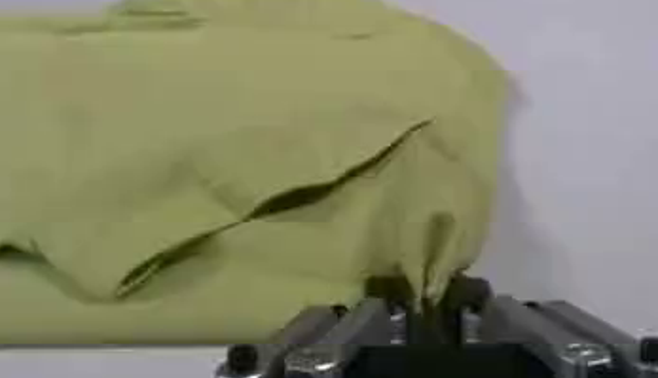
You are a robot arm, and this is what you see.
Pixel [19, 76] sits 39.6 centimeters from the camera.
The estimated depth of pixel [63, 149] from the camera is 32.4 centimeters.
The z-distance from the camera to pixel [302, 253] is 24.7 centimeters.
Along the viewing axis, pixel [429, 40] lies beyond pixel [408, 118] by 8.8 centimeters.
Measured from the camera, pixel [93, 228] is 26.6 centimeters away.
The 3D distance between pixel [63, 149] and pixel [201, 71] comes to 9.9 centimeters.
